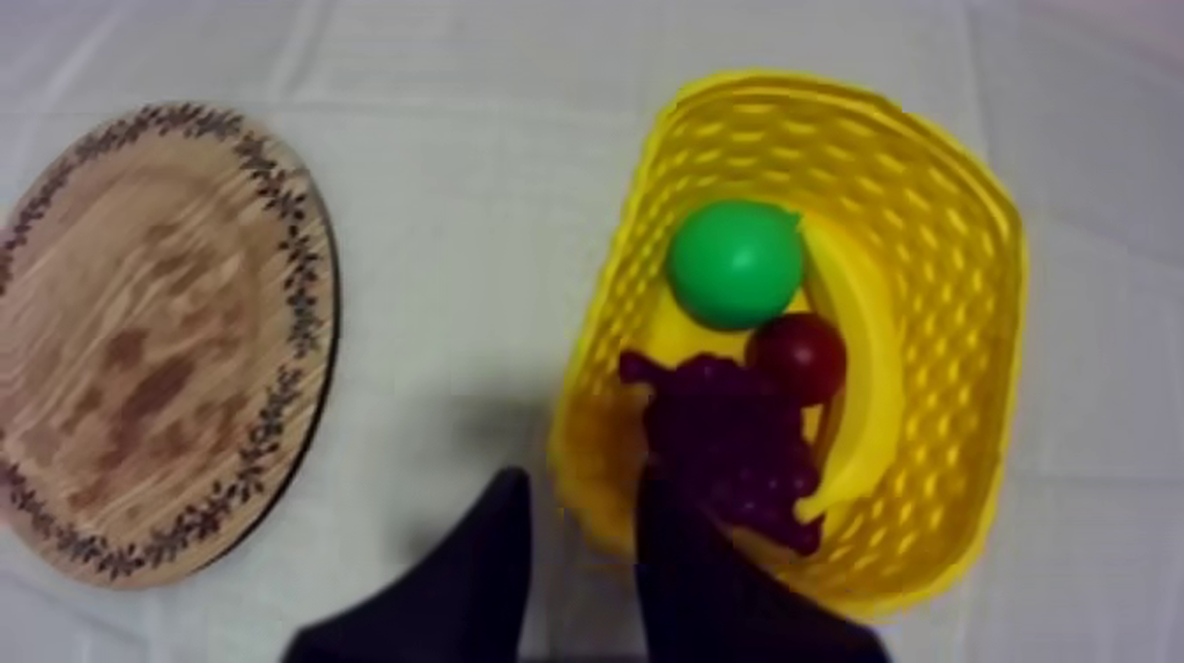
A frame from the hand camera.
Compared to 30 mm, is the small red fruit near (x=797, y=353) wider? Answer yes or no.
yes
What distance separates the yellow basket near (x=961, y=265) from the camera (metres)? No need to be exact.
0.30
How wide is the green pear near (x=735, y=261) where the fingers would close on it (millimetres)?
65
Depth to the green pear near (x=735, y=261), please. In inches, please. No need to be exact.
12
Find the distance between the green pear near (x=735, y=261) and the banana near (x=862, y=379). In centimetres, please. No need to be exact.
9
